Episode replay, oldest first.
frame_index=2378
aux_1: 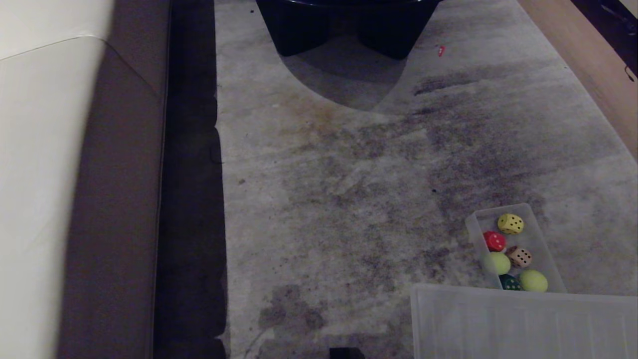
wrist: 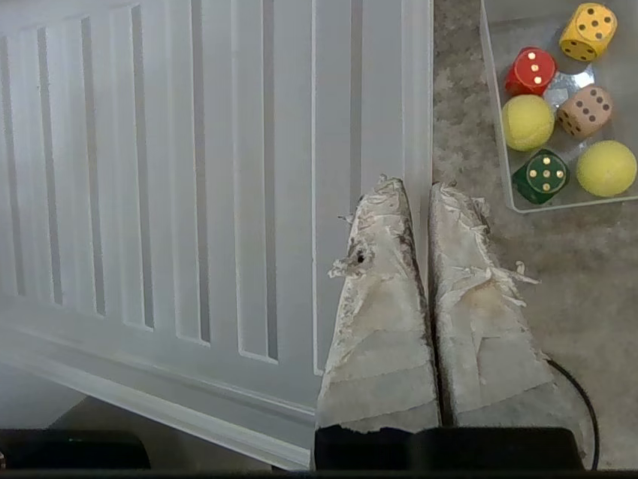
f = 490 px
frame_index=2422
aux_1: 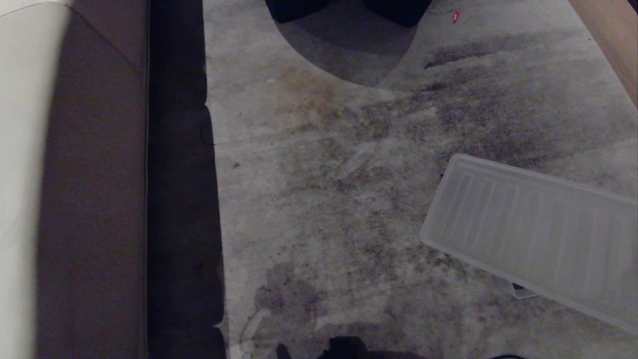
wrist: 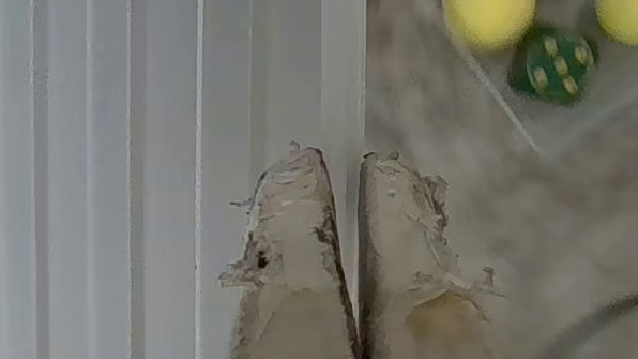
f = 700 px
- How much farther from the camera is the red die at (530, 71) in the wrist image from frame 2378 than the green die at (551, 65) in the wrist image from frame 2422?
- 3.0 inches
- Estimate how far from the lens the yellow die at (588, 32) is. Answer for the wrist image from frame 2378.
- about 22.4 inches
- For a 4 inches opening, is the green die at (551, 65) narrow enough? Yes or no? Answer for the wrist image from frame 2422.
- yes
